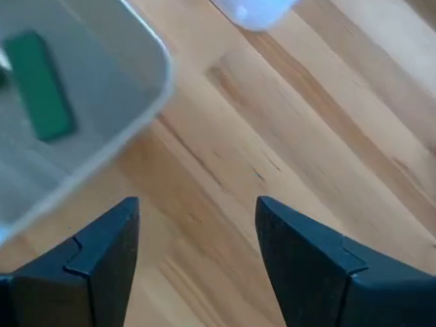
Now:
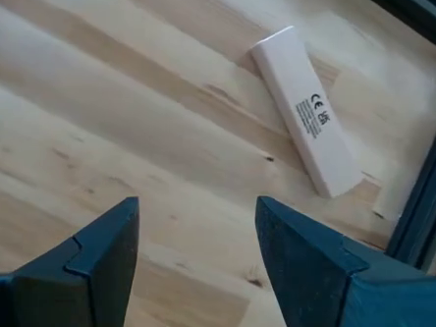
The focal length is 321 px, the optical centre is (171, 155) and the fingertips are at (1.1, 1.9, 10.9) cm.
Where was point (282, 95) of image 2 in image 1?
out of view
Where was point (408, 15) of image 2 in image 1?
out of view
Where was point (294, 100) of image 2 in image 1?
out of view
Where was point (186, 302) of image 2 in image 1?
out of view
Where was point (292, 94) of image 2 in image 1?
out of view
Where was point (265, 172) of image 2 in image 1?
[431, 260]
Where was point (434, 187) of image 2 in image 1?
out of view
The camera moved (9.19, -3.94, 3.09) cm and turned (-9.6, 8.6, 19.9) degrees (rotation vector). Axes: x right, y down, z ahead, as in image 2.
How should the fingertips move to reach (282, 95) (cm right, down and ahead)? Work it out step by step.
In image 1: out of view, so can't triangulate
Estimated depth ≈ 21.6 cm
Right of the camera = (x - centre x) × depth / focal length = (282 - 171) × 21.6 / 321 = 7.5 cm
Down from the camera = (y - centre y) × depth / focal length = (95 - 155) × 21.6 / 321 = -4.0 cm
Offset = (right, down, depth) - fingertips = (7.5, -4.0, 21.6) - (1.1, 1.9, 10.9) = (6.4, -5.9, 10.7) cm
Would closing now pinch that exact spot? no
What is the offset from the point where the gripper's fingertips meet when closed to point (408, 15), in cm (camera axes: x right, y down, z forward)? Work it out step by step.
In image 1: out of view, so can't triangulate
Estimated depth ≈ 23.9 cm
Right of the camera ≈ 17.9 cm
Down from the camera ≈ -10.6 cm
Offset = (right, down, depth) - fingertips = (17.9, -10.6, 23.9) - (1.1, 1.9, 10.9) = (16.8, -12.5, 13.0) cm
Would closing now pinch that exact spot? no
